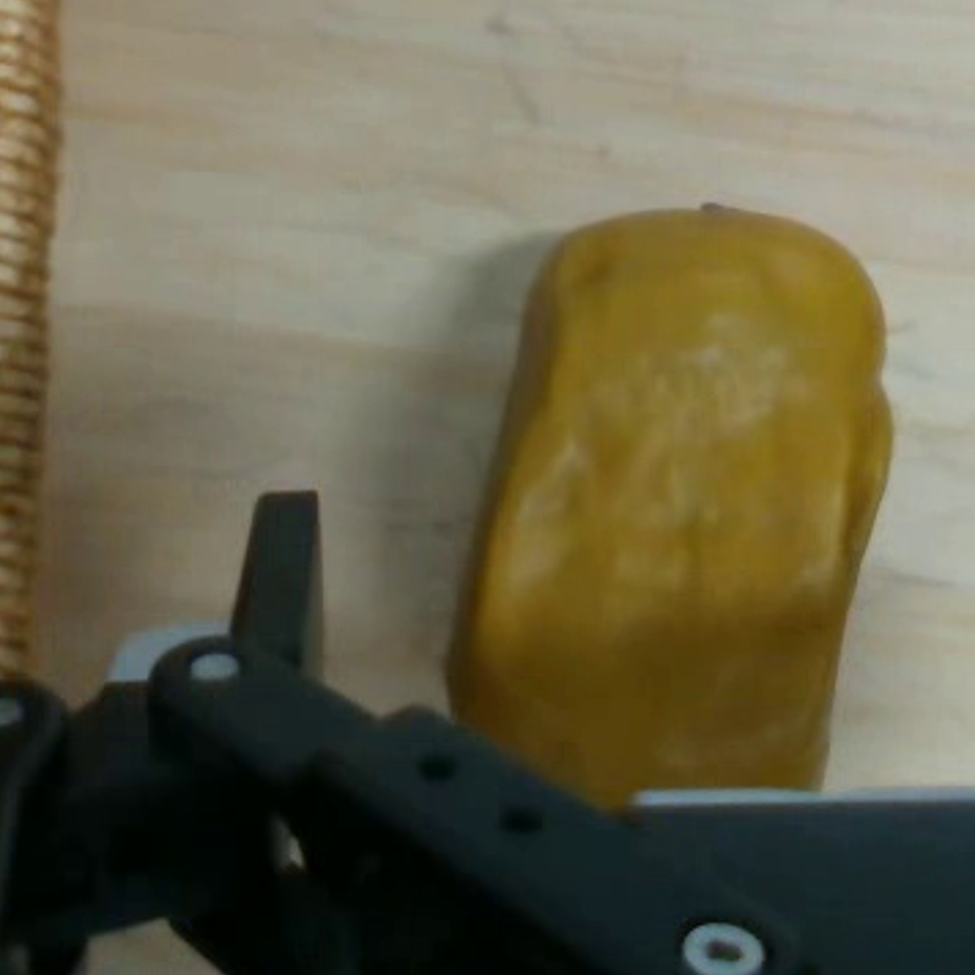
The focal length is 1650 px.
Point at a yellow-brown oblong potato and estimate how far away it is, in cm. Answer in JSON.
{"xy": [686, 486], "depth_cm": 21.0}
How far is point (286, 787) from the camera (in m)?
0.122
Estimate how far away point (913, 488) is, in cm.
25.9
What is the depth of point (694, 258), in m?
0.221
